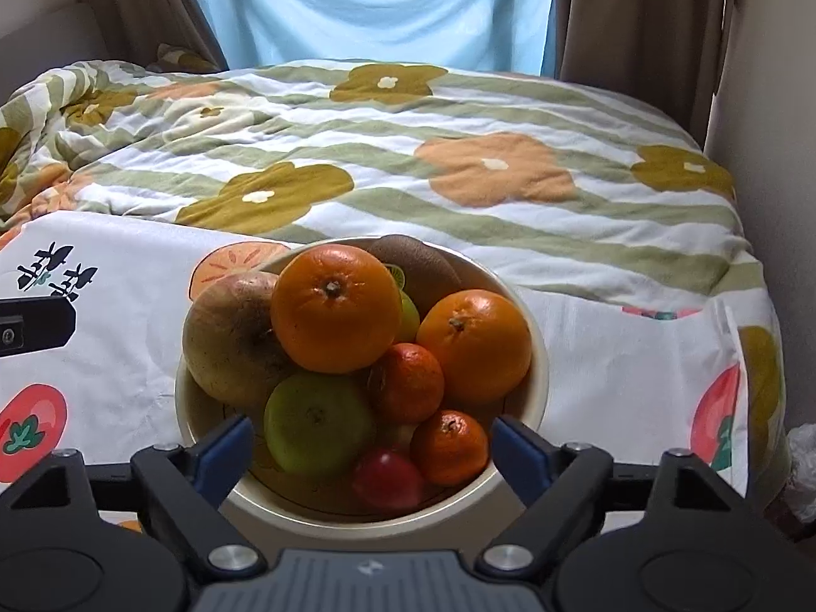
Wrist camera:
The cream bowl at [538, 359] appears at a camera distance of 23.1cm.
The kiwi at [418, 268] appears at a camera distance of 27.4cm.
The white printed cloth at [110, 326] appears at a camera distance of 32.4cm.
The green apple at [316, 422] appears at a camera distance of 20.2cm.
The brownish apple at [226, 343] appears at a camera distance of 21.8cm.
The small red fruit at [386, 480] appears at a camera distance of 19.6cm.
